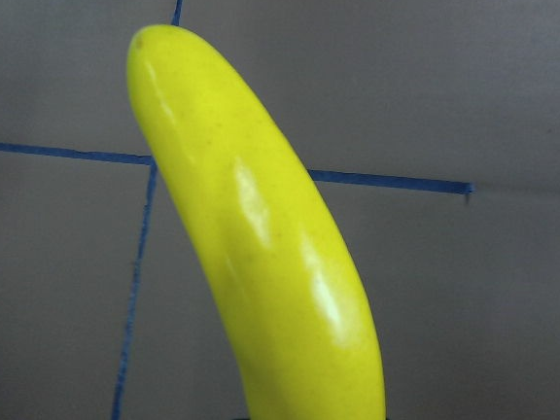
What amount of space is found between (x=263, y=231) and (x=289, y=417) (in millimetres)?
48

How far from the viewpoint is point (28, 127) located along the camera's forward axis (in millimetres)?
536

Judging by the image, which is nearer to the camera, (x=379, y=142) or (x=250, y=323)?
(x=250, y=323)

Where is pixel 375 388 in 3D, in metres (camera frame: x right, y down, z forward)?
(0.025, 0.047, 0.120)

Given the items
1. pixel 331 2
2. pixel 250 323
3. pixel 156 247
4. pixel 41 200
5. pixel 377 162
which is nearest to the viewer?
pixel 250 323

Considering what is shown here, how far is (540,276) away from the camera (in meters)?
0.355

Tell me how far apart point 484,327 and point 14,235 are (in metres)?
0.509

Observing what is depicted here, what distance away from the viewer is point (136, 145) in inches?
19.08

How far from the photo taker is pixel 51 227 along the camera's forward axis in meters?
0.510

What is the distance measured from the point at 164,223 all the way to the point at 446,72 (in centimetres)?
30.4

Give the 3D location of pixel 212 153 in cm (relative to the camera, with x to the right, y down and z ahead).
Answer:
(-1.9, -1.6, 12.6)

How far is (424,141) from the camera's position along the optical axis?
392 mm

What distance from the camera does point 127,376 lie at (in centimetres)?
45.9

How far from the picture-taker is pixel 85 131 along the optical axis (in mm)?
509

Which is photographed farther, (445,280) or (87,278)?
(87,278)

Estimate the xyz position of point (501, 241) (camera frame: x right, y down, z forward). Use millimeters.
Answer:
(177, 25, 366)

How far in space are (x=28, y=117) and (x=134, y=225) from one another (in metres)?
0.209

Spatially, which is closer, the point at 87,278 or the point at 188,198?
the point at 188,198

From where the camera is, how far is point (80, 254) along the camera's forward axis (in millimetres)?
493

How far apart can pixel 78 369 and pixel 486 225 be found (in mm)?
430

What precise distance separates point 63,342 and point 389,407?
1.136 feet

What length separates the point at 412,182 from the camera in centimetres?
39.2

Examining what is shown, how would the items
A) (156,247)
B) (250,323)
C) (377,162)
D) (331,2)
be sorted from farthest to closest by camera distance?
(156,247), (331,2), (377,162), (250,323)
